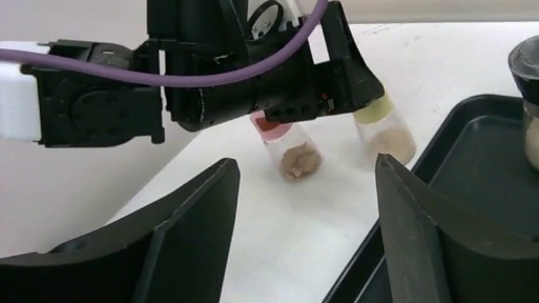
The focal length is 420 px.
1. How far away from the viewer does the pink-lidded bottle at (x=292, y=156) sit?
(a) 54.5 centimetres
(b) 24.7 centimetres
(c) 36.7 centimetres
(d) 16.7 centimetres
(a)
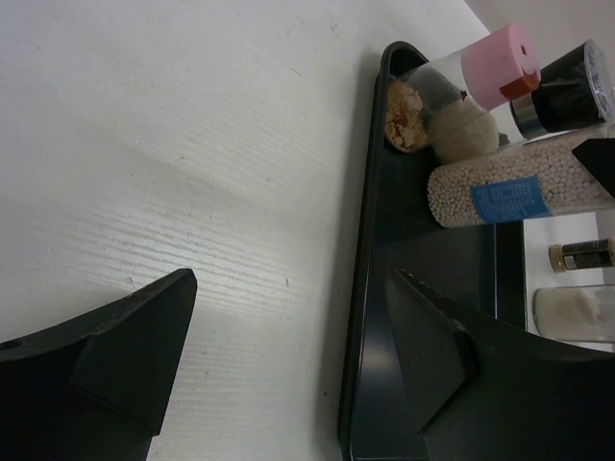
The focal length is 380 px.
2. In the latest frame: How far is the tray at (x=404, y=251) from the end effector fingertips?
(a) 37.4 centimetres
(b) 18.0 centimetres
(b)
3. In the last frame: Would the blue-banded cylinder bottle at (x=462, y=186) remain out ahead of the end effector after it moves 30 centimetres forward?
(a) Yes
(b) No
(b)
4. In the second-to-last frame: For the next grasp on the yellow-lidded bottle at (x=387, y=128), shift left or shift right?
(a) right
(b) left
(a)
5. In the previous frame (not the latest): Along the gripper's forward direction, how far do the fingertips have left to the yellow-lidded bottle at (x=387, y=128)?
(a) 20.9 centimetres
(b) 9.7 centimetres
(a)
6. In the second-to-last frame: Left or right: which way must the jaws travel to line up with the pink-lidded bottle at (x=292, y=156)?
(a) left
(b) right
(a)
